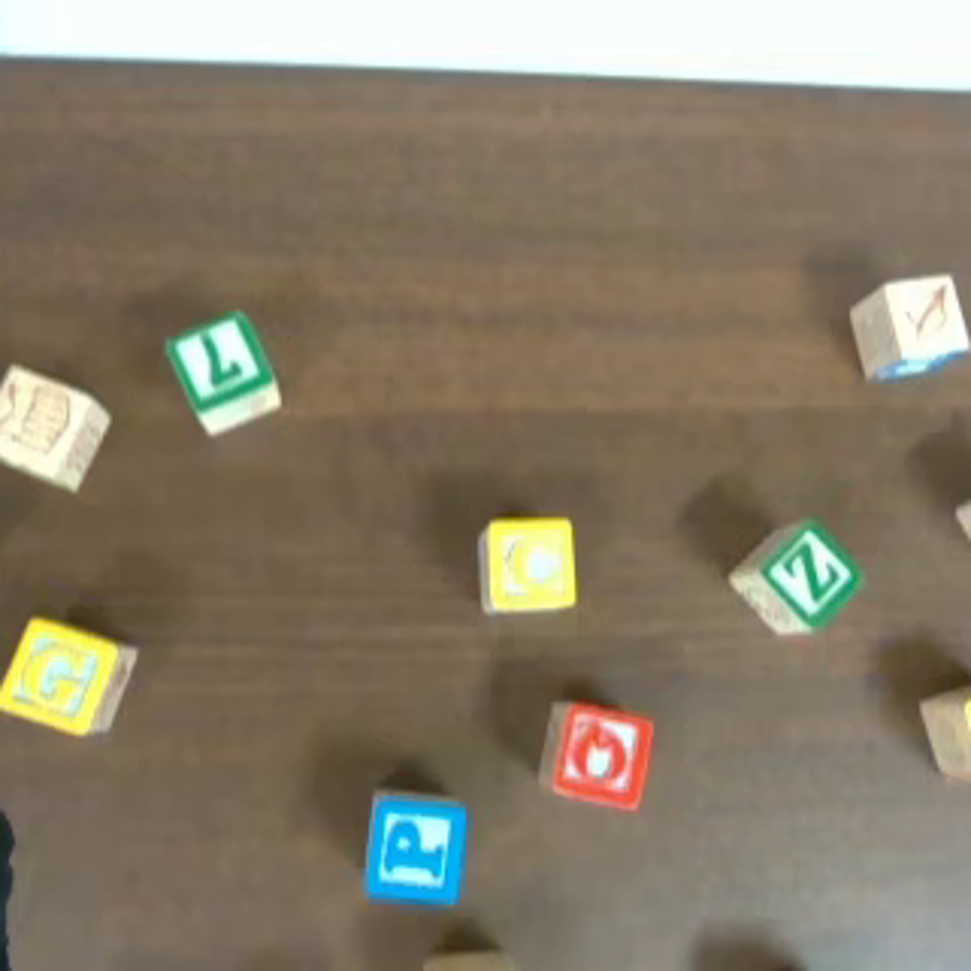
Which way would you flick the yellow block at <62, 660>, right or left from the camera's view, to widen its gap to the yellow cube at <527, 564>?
left
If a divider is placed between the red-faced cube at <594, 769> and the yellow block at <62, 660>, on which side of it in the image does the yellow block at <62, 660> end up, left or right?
left
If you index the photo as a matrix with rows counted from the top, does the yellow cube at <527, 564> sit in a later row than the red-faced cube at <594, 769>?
no
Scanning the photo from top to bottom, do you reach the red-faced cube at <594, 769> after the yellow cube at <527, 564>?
yes
